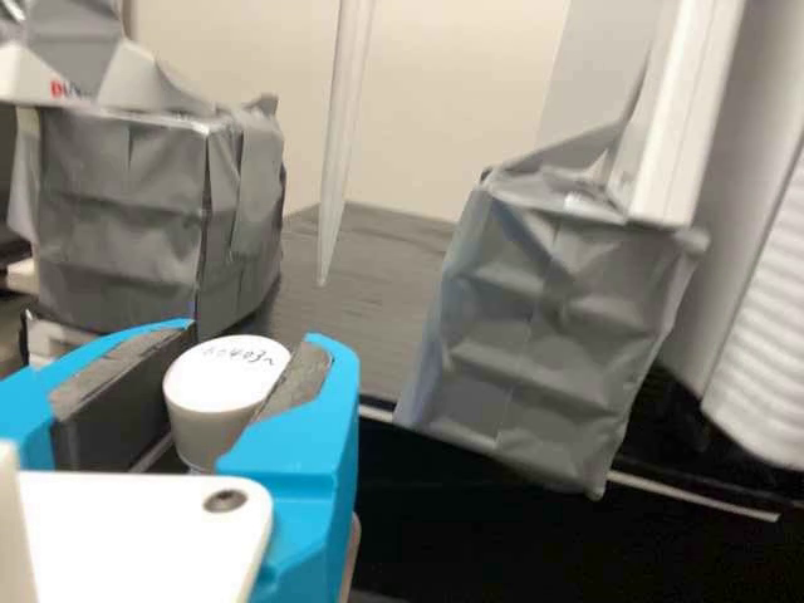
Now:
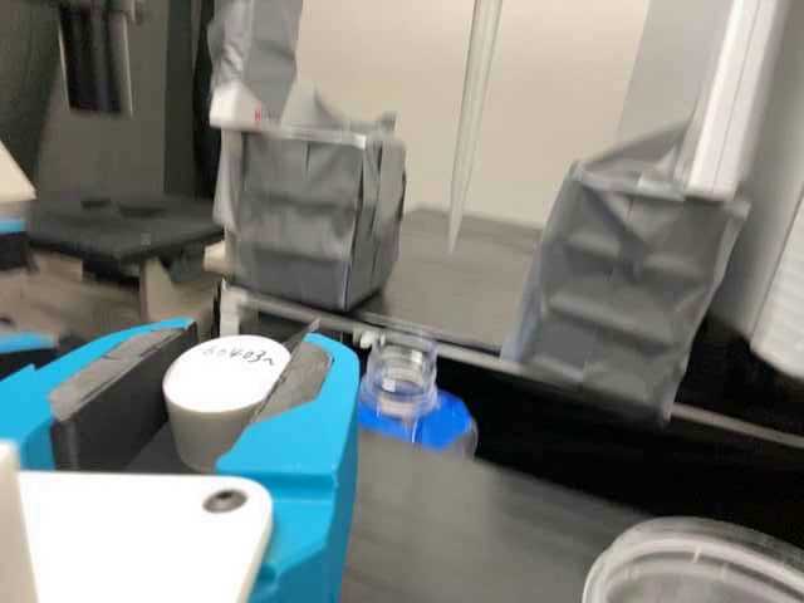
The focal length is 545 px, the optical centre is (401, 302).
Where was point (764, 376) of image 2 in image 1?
[717, 444]
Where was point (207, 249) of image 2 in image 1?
[11, 267]
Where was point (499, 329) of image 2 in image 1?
[398, 374]
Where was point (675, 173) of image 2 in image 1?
[609, 187]
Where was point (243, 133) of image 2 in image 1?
[39, 112]
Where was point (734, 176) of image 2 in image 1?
[690, 200]
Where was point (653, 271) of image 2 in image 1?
[585, 317]
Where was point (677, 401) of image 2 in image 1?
[611, 470]
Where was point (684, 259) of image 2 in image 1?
[623, 303]
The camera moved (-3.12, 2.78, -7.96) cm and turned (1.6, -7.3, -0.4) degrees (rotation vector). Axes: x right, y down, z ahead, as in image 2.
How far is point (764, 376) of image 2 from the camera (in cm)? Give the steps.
Same point in image 1: (717, 444)
Lens distortion: small
Without the rotation = (717, 444) rotated by (-1.6, 7.3, 0.4) degrees = (820, 477)
Parallax in y = 477 - 376 = 101 px
Pixels from centre = 477 - 302 = 175 px
Depth = (focal length * move down - pixels from centre * move ahead) / parallax = (545 * 2.78 - 175 * (-7.96)) / 101 = (1515.1 - (-1393)) / 101 = 2908.1 / 101 = 28.8 cm
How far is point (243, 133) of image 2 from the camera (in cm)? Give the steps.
Same point in image 1: (39, 112)
Lens distortion: small
Without the rotation = (39, 112) rotated by (-1.6, 7.3, 0.4) degrees = (135, 140)
Parallax in x = 135 - 243 = -108 px
Pixels from centre = 135 - 401 = -266 px
Depth = (focal length * move right - pixels from centre * move ahead) / parallax = (545 * (-3.12) - (-266) * (-7.96)) / (-108) = (-1700.4 - 2117.36) / (-108) = -3817.76 / (-108) = 35.3 cm
